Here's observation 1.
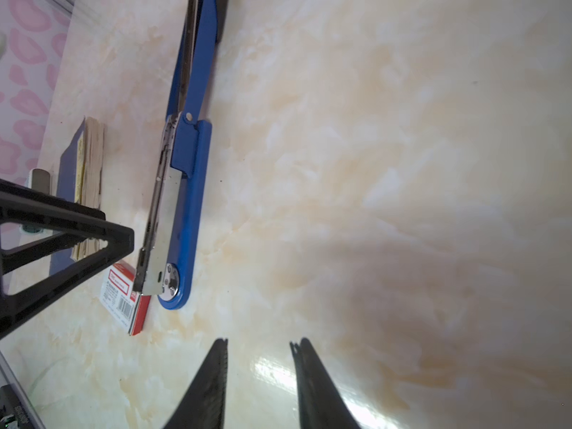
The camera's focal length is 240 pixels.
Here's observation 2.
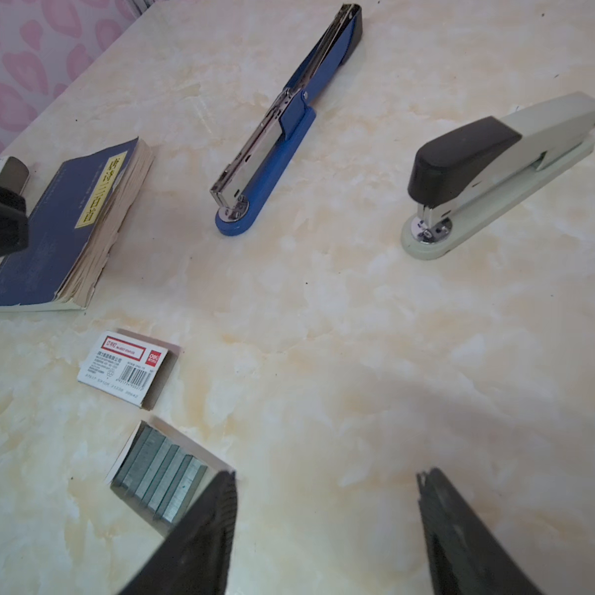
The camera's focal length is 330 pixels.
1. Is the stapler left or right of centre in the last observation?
Right.
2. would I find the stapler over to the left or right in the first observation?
Left.
